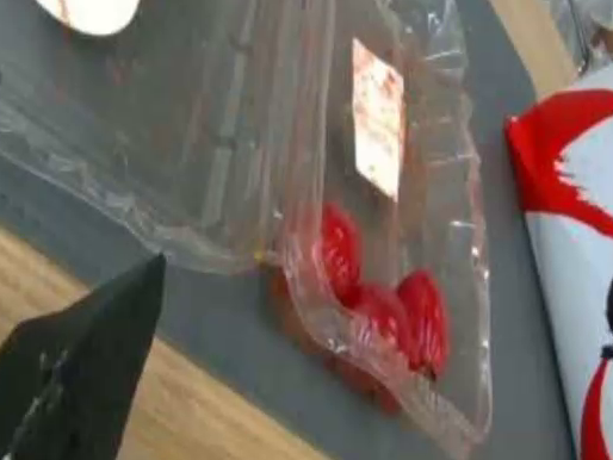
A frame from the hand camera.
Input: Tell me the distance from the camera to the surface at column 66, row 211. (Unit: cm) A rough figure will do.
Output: ~14 cm.
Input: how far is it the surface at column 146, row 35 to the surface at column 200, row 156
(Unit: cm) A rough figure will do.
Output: ~3 cm.
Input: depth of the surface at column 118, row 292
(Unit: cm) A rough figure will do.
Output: ~11 cm.
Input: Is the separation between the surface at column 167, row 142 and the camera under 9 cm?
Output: No.
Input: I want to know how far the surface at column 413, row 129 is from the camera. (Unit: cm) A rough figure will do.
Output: ~26 cm.
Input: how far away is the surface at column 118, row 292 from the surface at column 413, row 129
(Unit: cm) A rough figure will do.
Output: ~18 cm.
